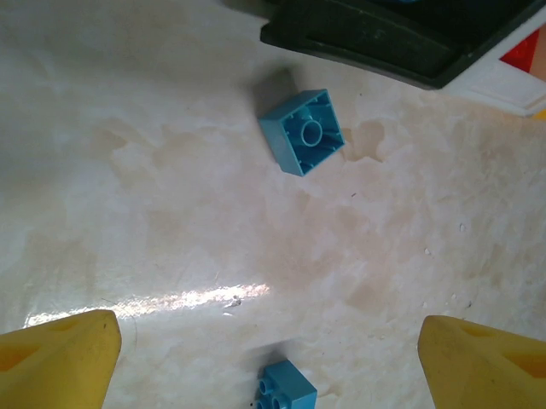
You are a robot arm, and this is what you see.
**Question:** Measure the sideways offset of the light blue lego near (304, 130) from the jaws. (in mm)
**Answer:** The left-right offset of the light blue lego near (304, 130) with respect to the end effector is 17 mm right.

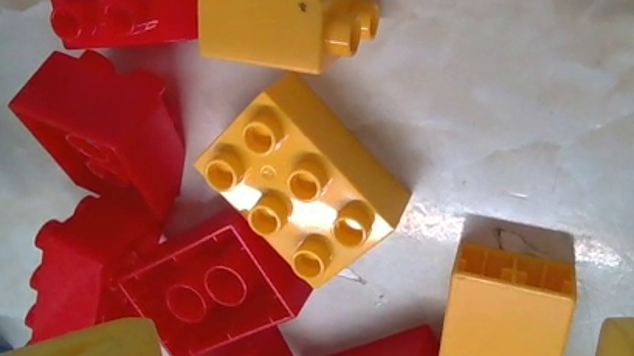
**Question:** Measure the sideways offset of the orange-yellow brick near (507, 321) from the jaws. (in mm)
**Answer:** The left-right offset of the orange-yellow brick near (507, 321) with respect to the end effector is 34 mm right.

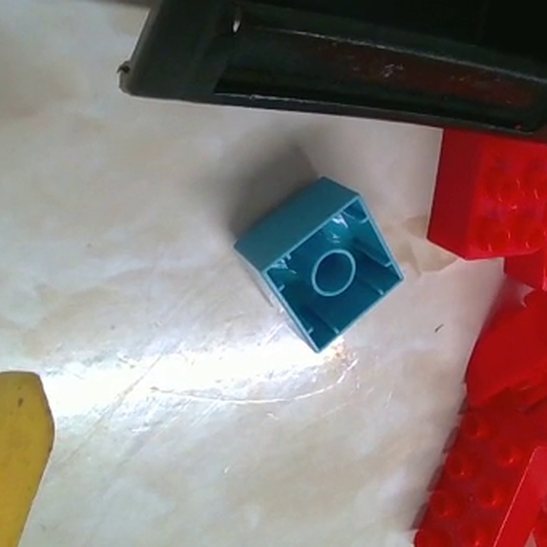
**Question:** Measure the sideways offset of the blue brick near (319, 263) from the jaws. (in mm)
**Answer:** The left-right offset of the blue brick near (319, 263) with respect to the end effector is 11 mm left.

